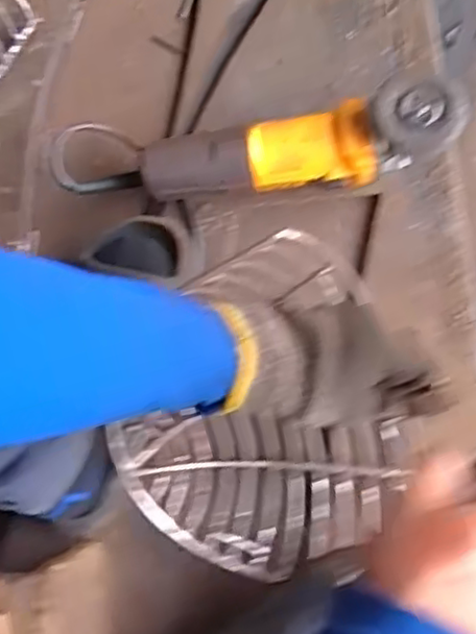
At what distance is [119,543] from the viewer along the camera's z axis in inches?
25.05

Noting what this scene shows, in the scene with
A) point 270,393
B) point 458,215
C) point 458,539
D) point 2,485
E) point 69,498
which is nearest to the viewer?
point 458,539

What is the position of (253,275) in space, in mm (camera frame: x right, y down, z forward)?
(12, -33, 540)

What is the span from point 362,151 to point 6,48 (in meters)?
0.37

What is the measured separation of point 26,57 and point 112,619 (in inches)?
20.88

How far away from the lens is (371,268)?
633mm

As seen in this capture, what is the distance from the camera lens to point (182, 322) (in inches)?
15.30

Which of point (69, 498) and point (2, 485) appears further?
point (69, 498)

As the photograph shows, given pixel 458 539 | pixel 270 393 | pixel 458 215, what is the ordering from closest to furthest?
1. pixel 458 539
2. pixel 270 393
3. pixel 458 215

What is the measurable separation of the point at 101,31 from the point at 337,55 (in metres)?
0.24

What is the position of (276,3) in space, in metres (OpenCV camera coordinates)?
(0.038, -0.309, 0.666)

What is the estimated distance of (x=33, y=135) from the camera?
2.210 feet

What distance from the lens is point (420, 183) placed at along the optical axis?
2.056 feet

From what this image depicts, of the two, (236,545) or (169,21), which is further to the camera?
(169,21)

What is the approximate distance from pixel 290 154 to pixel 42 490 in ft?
1.09

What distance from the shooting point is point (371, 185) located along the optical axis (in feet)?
2.10

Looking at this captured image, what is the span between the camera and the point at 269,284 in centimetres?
54.8

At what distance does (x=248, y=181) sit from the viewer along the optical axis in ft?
1.99

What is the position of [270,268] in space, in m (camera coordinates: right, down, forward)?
(0.025, -0.038, 0.536)

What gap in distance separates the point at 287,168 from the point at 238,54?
0.510 feet

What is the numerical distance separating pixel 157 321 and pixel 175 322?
0.01m

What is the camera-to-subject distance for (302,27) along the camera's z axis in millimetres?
660
